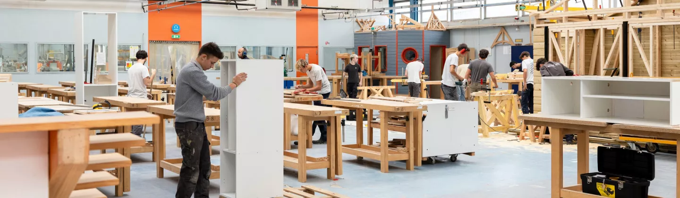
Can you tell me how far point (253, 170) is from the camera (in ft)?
19.5

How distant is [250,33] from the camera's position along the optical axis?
2134 cm

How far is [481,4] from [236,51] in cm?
760

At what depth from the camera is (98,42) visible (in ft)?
60.2

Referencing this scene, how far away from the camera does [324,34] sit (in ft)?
76.1

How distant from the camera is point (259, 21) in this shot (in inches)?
848

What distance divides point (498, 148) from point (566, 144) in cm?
119

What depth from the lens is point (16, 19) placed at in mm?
17203

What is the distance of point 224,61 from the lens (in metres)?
5.89

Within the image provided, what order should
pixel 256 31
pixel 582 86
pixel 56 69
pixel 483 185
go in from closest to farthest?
pixel 582 86
pixel 483 185
pixel 56 69
pixel 256 31

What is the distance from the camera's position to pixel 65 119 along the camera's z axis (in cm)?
252

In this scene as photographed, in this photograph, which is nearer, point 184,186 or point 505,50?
point 184,186

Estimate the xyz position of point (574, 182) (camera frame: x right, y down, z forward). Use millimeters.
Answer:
(2571, 919, 7328)

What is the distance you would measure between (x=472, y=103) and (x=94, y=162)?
21.2 feet

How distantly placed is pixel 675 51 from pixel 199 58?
7388mm

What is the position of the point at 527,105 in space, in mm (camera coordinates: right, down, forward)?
(3378, 124, 12055)

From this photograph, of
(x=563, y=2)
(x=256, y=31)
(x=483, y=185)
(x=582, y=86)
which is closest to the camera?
(x=582, y=86)

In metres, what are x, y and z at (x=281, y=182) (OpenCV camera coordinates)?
(-0.54, 0.77, 6.11)

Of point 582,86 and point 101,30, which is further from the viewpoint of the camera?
point 101,30

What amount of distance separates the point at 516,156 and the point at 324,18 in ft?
47.4

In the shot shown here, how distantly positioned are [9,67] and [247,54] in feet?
21.9

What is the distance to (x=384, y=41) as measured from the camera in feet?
72.2
